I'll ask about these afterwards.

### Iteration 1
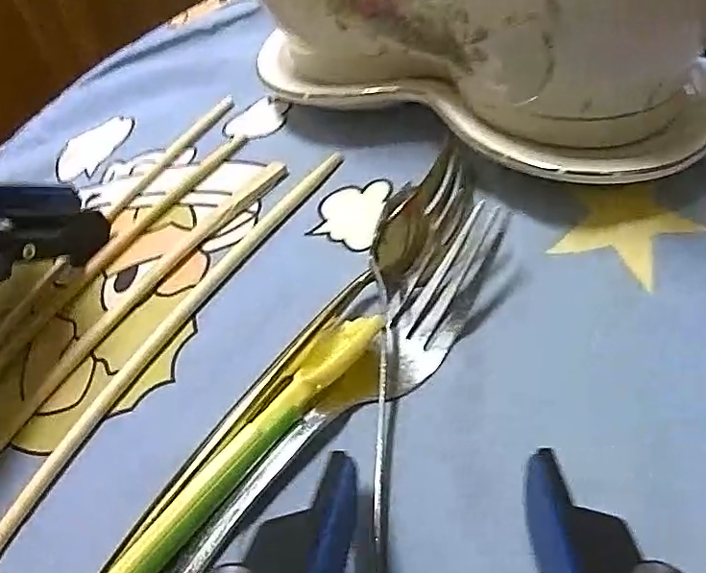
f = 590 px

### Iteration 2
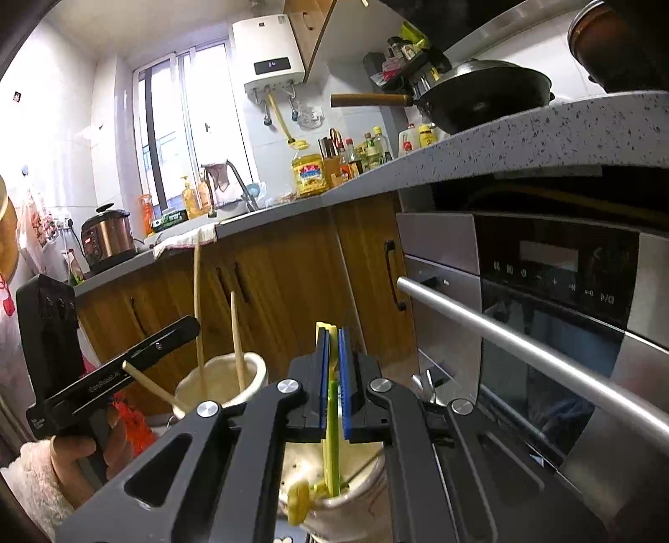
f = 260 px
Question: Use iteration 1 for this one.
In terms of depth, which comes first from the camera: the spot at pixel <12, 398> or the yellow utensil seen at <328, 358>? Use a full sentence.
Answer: In the comparison between the spot at pixel <12, 398> and the yellow utensil seen at <328, 358>, the closer to the camera is the yellow utensil seen at <328, 358>.


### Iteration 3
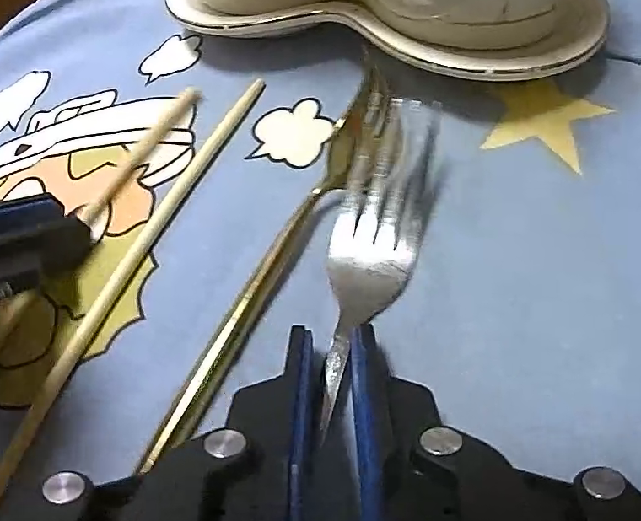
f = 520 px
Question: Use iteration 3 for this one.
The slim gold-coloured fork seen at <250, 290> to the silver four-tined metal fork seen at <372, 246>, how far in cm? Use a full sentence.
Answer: distance from the slim gold-coloured fork seen at <250, 290> to the silver four-tined metal fork seen at <372, 246> is roughly 3.6 cm

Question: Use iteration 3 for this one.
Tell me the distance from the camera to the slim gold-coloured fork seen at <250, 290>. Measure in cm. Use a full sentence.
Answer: The distance between the lens and the slim gold-coloured fork seen at <250, 290> is 14.4 cm.

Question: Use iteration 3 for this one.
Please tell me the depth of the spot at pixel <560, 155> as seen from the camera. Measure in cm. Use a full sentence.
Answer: From where the picture was taken, the spot at pixel <560, 155> is about 15.0 cm away.

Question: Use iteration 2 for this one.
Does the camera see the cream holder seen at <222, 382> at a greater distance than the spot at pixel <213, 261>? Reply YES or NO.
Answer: NO.

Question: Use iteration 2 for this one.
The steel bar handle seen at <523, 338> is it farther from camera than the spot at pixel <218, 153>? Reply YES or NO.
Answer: NO.

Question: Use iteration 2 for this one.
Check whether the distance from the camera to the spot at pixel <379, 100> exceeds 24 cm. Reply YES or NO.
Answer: YES.

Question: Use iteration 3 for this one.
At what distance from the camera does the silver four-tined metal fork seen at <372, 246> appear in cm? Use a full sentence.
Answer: From where the picture was taken, the silver four-tined metal fork seen at <372, 246> is about 14.5 cm away.

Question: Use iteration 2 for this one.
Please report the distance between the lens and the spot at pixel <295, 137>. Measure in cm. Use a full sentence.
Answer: The depth at the spot at pixel <295, 137> is 130.2 cm.

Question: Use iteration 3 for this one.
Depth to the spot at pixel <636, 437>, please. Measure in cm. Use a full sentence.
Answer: From where the picture was taken, the spot at pixel <636, 437> is about 10.6 cm away.

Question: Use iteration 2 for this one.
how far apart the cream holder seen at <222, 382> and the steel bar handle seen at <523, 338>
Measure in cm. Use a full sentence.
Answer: Going straight from the cream holder seen at <222, 382> to the steel bar handle seen at <523, 338> covers 26.5 cm.

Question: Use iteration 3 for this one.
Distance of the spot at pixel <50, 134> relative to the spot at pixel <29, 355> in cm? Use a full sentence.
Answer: The spot at pixel <29, 355> and the spot at pixel <50, 134> sit about 10.5 cm from each other.

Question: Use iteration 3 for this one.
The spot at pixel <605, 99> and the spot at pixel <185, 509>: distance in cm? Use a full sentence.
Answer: Between the spot at pixel <605, 99> and the spot at pixel <185, 509>, the distance is 17.7 cm.

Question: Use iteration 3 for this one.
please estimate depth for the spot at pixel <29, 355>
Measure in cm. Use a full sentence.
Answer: Along the camera's viewing axis, the spot at pixel <29, 355> is 14.8 cm out.

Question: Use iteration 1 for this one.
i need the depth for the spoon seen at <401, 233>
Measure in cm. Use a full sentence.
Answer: Along the camera's viewing axis, the spoon seen at <401, 233> is 17.0 cm out.

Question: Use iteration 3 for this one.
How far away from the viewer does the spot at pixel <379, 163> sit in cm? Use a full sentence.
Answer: The depth of the spot at pixel <379, 163> is 15.8 cm.

